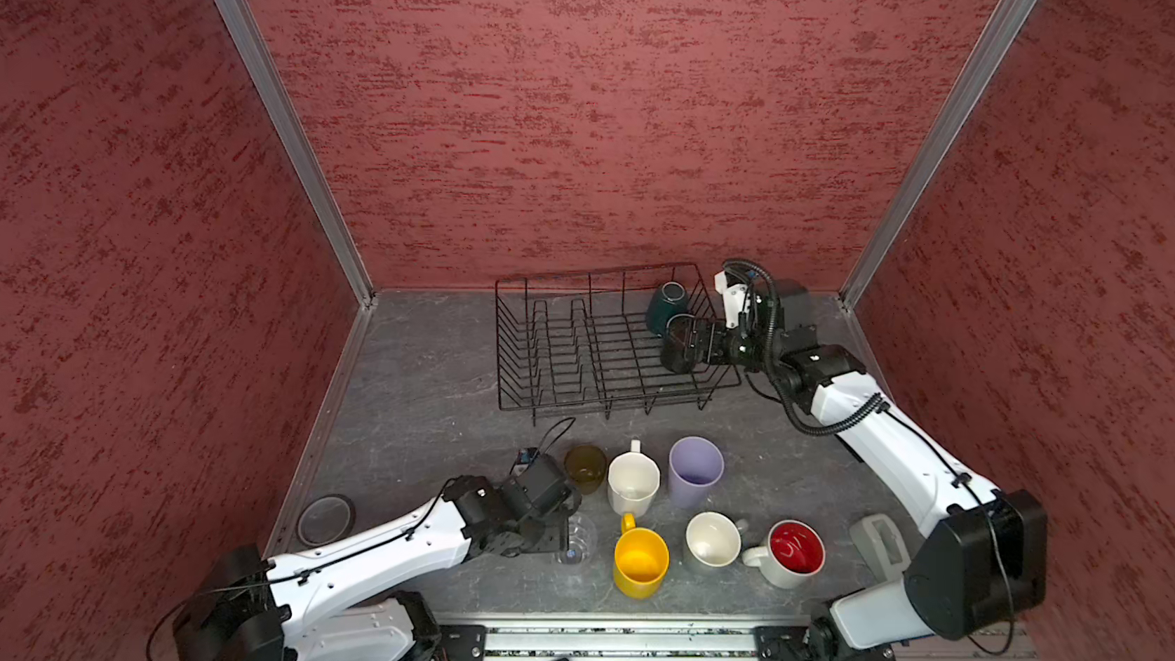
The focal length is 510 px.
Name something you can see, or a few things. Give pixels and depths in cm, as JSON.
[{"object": "dark green ceramic mug", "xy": [671, 299], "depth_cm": 105.0}, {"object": "lilac plastic cup", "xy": [698, 462], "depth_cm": 85.4}, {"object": "white mug red inside", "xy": [793, 552], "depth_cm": 83.6}, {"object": "yellow mug", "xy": [641, 556], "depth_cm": 83.3}, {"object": "white ceramic mug", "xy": [633, 476], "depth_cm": 87.7}, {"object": "cream white mug", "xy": [710, 537], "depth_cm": 82.7}]
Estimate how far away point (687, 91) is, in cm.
89.0
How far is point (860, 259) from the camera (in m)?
1.20
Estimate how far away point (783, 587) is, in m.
0.82
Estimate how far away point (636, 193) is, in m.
1.05
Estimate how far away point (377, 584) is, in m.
0.49
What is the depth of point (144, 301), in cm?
64.3
